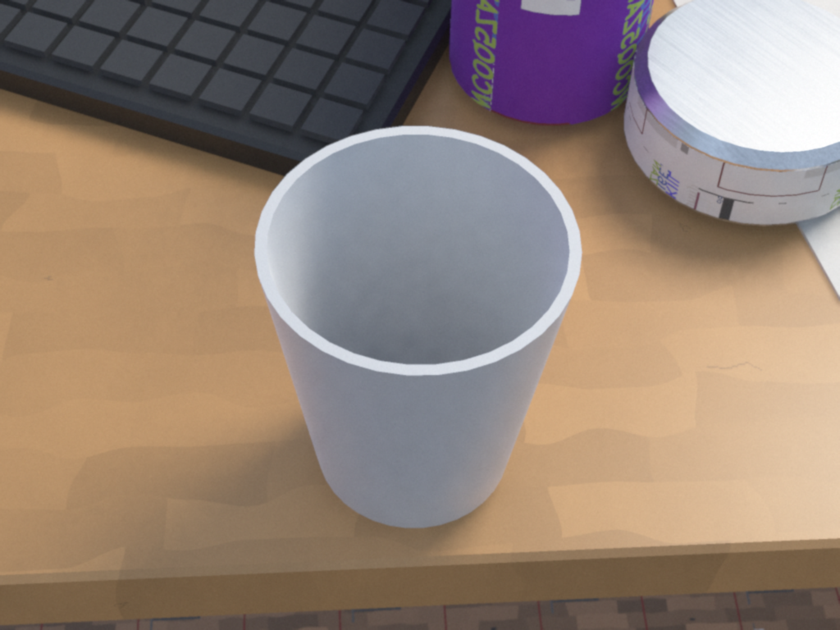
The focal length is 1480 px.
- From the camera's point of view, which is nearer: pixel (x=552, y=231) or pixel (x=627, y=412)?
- Pixel (x=552, y=231).
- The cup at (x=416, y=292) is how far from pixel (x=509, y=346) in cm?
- Approx. 8.6 cm.
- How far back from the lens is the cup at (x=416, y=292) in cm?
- Approx. 43.0 cm.
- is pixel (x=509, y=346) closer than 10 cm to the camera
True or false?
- False.
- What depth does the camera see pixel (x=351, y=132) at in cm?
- Approx. 49.7 cm.
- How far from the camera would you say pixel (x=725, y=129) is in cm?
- Approx. 47.2 cm.
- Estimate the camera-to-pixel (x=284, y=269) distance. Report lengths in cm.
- Approx. 38.4 cm.
